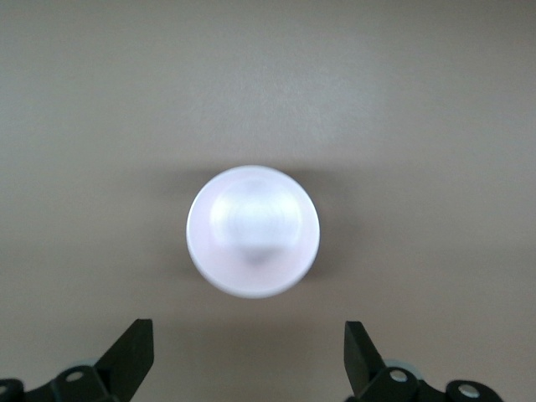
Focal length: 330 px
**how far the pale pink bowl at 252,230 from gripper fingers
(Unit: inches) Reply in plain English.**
Distance from the claw tips to the pale pink bowl at 252,230 is estimated at 6.7 inches.

